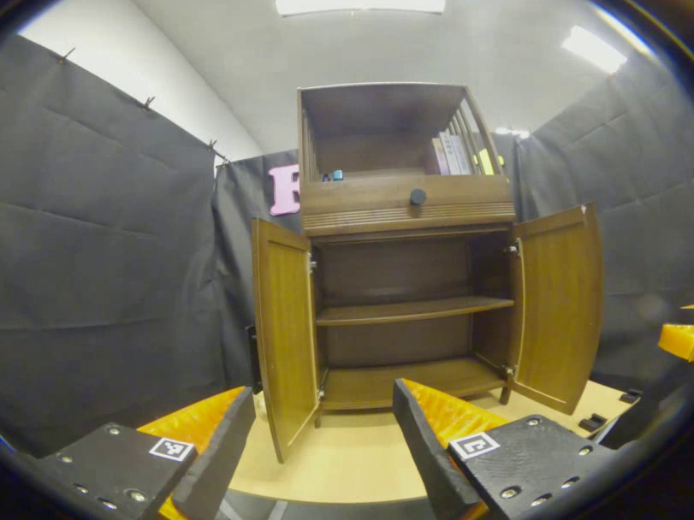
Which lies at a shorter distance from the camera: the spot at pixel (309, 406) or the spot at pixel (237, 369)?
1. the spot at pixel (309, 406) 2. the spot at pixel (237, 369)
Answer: 1
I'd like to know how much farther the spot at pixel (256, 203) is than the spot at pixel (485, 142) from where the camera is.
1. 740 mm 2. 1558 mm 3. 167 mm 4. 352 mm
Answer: 1
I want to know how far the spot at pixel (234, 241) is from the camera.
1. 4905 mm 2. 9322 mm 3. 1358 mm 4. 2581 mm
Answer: 3
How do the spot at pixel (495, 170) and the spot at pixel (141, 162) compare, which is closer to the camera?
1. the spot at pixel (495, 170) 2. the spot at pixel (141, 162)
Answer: 1
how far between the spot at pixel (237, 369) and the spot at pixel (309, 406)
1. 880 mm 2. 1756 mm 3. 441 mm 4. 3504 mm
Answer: 1
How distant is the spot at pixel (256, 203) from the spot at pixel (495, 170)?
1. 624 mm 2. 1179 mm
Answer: 2
